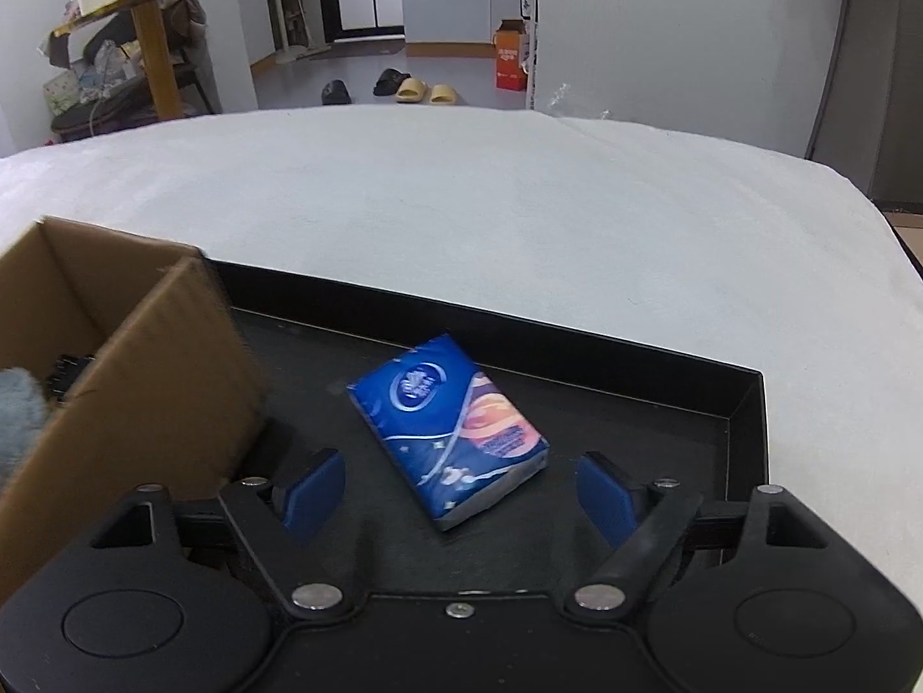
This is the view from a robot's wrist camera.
Q1. To centre the tray at x=662, y=413 in the photo, should the tray at x=662, y=413 be slid right or left, as seen from the camera?
A1. left

Q2. When the tray at x=662, y=413 is dragged toward the photo's centre, which side of it trails, right or left?
A2. right

